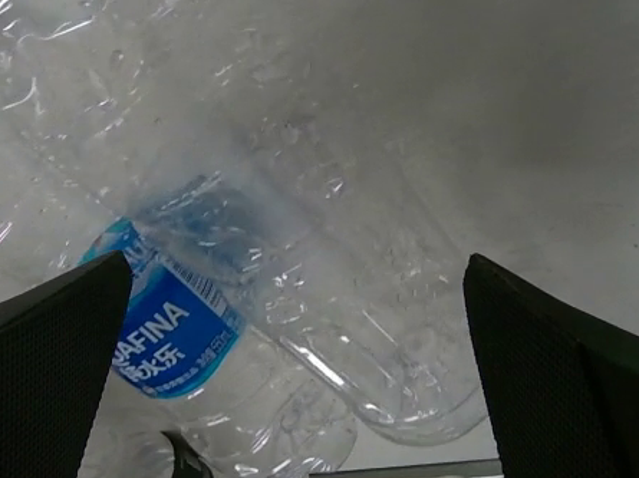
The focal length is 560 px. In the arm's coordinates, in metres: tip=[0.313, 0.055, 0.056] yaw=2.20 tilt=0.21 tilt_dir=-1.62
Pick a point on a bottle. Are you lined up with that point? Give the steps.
Bottle: at (119, 13)
Where the gripper would land: (323, 156)
Offset right in the picture ~ -0.058 m
Offset up in the picture ~ 0.045 m
Picture right, in the arm's axes = (cos(yaw), sin(yaw)) = (cos(2.20), sin(2.20)) = (-0.589, 0.808)
Picture up, in the arm's axes = (-sin(yaw), cos(yaw)) = (-0.808, -0.589)
Move = offset right * picture right + offset up * picture up = -0.058 * (-0.589, 0.808) + 0.045 * (-0.808, -0.589) = (-0.002, -0.073) m
Goal = tip + move = (0.313, 0.055) + (-0.002, -0.073) = (0.311, -0.018) m
Distance to move = sqrt((-0.002)**2 + (-0.073)**2) = 0.073 m
Lined up (within 0.02 m)? 0.073 >= 0.02, so no
